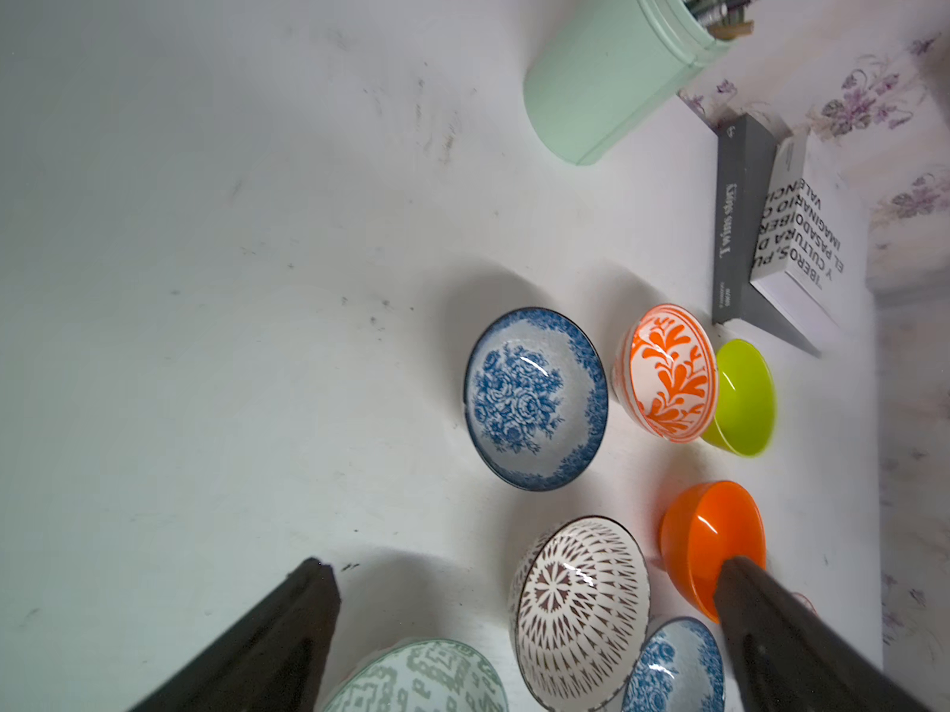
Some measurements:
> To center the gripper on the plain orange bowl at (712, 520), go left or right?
right
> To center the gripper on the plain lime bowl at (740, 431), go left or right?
right
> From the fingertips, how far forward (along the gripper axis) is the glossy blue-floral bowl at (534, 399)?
about 21.2cm
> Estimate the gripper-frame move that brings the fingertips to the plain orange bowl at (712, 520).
18.1cm right, 23.1cm down, 22.0cm forward
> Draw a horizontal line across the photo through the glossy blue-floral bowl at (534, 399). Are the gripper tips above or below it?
below
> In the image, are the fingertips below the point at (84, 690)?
no
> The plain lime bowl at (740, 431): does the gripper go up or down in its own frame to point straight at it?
down
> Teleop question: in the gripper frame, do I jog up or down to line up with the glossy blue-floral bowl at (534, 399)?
down
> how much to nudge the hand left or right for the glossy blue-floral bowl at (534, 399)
0.4cm right
